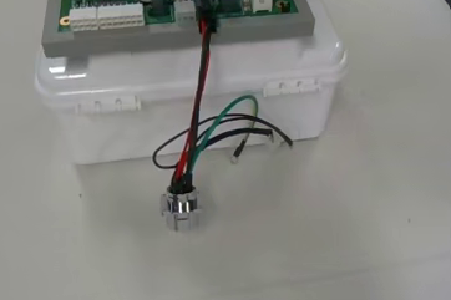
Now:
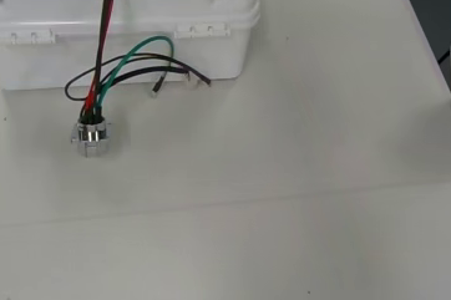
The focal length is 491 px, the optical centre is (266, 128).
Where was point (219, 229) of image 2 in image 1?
out of view
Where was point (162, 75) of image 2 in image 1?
[244, 138]
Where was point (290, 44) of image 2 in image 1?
[368, 99]
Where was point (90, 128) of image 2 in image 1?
[180, 198]
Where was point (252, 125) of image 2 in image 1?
[343, 186]
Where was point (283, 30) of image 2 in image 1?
[357, 85]
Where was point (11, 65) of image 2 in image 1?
[90, 136]
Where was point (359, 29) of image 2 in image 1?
[435, 79]
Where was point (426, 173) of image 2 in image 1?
out of view
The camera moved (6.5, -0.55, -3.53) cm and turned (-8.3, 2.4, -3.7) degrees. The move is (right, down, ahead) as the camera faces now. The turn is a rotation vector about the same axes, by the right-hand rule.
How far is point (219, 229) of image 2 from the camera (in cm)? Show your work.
In image 1: out of view, so can't triangulate
Depth: about 43.3 cm
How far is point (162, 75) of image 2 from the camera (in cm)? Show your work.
In image 1: (244, 138)
Lens distortion: small
With the camera's turn undone = (244, 138) rotated by (8.3, -2.4, 3.7) degrees = (225, 64)
Shift in x = 225 - 162 = 63 px
Pixels from centre = 225 - 266 = -41 px
Depth = (focal length * move right - pixels from centre * move ahead) / shift = (491 * 6.5 - (-41) * (-3.53)) / 63 = (3191.5 - 144.73) / 63 = 3046.77 / 63 = 48.4 cm
